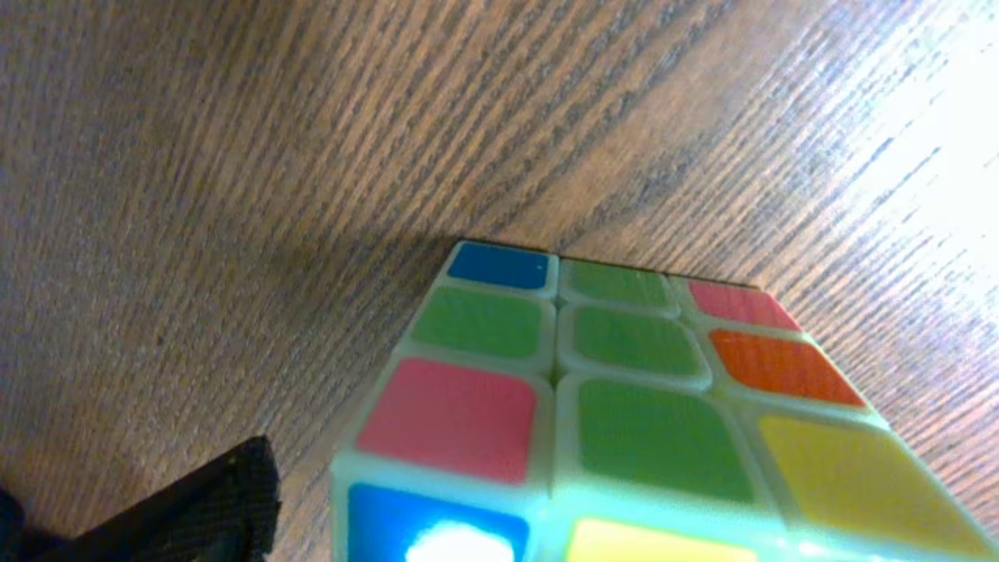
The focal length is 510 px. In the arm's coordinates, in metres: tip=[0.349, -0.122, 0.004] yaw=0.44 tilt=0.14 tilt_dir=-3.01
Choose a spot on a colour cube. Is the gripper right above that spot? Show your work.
Colour cube: at (612, 419)
Going straight down, the gripper lands at: (503, 417)
Gap right in the picture: about 0.017 m
Gap up in the picture: about 0.036 m
Picture right, in the arm's axes = (cos(yaw), sin(yaw)) = (cos(0.44), sin(0.44)) = (0.905, 0.426)
Picture up, in the arm's axes = (-sin(yaw), cos(yaw)) = (-0.426, 0.905)
Move = gap right * picture right + gap up * picture up = 0.017 * (0.905, 0.426) + 0.036 * (-0.426, 0.905) = (0.000, 0.040) m
New position = tip + move = (0.349, -0.122) + (0.000, 0.040) = (0.349, -0.082) m
Distance to move = sqrt(0.000^2 + 0.040^2) = 0.040 m
Lined up (within 0.02 m)? 0.040 >= 0.02, so no
